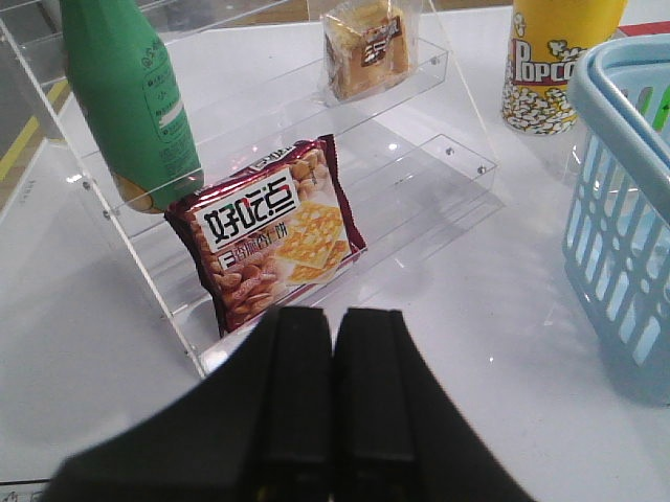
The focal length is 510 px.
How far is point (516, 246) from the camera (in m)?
0.489
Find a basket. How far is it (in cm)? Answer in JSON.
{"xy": [618, 232], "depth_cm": 35.8}
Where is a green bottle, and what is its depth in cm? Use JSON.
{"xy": [119, 72], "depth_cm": 31.9}
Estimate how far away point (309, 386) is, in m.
0.086
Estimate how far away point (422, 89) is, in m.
0.506
